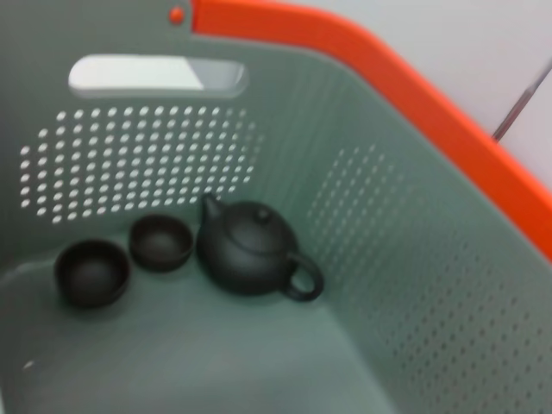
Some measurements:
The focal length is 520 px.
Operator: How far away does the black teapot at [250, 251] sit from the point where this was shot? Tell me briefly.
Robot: Close to 40.0 cm.
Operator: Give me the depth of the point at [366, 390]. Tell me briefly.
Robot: About 39.4 cm from the camera.
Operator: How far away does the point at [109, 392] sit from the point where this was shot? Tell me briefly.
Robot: Roughly 33.3 cm from the viewpoint.
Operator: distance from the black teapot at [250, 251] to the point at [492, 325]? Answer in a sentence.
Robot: I get 17.6 cm.
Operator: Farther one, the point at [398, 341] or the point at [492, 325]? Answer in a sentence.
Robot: My answer is the point at [398, 341].
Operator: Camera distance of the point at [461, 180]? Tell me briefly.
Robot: Roughly 32.0 cm from the viewpoint.
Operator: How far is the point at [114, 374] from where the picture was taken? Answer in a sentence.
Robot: The depth is 34.2 cm.
